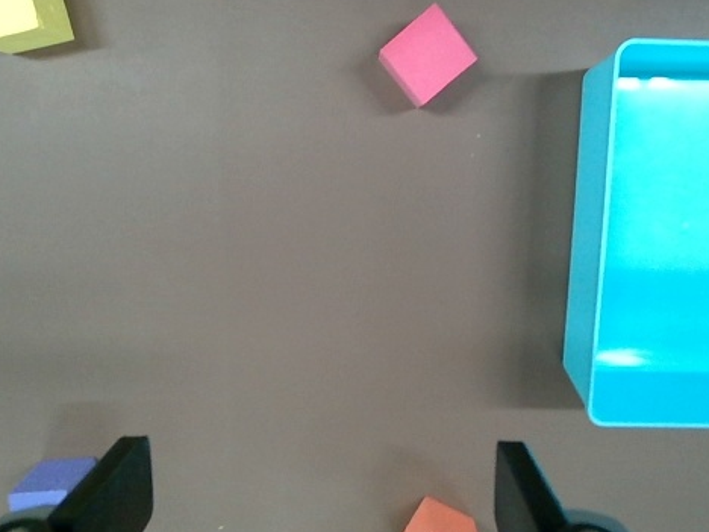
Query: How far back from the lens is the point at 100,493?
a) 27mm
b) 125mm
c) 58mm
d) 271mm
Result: b)
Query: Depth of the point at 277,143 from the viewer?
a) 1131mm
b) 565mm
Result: b)
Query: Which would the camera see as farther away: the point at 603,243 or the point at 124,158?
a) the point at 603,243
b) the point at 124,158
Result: b)
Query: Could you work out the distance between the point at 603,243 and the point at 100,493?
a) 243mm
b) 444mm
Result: b)
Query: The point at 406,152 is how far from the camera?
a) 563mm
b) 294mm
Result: a)
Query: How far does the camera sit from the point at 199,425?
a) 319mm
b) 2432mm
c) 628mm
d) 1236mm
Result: c)
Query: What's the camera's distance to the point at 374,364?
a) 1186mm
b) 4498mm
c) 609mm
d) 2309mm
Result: c)
